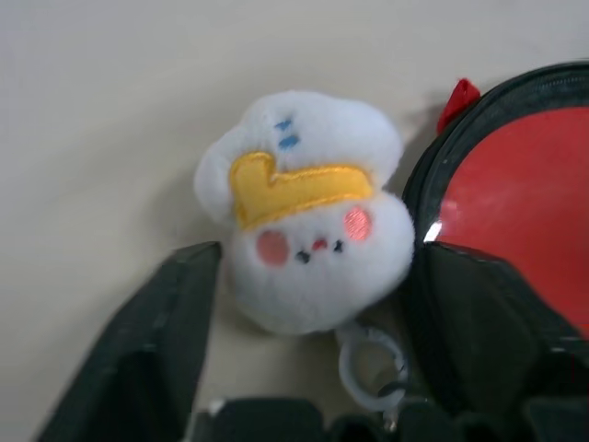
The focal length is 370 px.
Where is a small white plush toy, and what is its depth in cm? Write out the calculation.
Position in the image: (295, 177)
Endpoints: (271, 95), (355, 315)
Size in pixels = sqrt((355 - 271)**2 + (315 - 95)**2) = 235 px
Physical size ~ 6.2 cm
Depth = focal length * physical size / size in pixels = 370 * 6.2 / 235 = 9.8 cm
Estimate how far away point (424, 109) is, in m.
0.148
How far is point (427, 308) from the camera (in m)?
0.098
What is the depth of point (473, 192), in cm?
12.1
